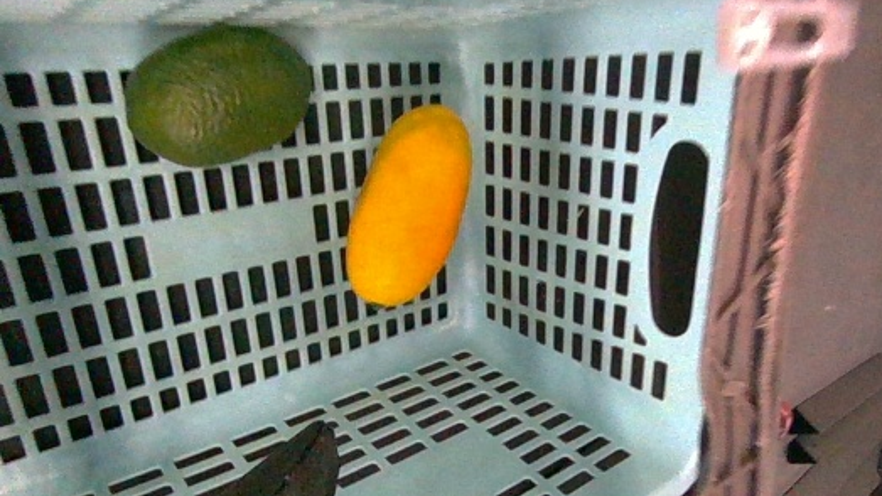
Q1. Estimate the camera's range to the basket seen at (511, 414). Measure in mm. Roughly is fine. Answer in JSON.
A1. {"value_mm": 409}

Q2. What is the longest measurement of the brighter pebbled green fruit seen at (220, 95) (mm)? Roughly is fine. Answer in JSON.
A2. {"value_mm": 77}

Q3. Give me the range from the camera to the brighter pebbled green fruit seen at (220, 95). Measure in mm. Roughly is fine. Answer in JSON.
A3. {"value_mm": 277}

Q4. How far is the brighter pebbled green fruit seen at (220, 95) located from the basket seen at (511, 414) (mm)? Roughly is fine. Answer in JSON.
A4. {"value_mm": 231}

